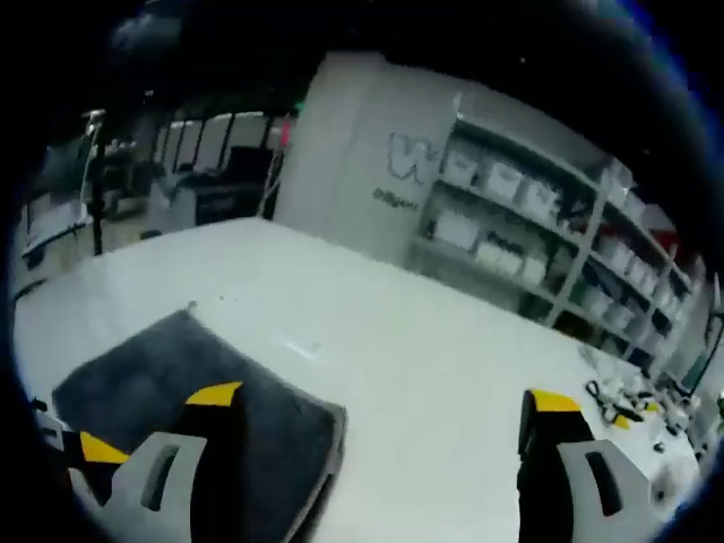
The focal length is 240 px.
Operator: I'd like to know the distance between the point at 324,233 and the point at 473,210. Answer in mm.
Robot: Roughly 1627 mm.
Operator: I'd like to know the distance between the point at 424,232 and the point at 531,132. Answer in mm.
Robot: Roughly 1726 mm.
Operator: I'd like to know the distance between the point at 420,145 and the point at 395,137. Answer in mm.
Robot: Roughly 276 mm.
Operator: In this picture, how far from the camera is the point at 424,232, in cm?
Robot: Depth: 214.3 cm.
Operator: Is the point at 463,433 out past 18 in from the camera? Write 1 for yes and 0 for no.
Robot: 0
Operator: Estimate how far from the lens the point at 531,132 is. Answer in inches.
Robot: Roughly 71.6 in.
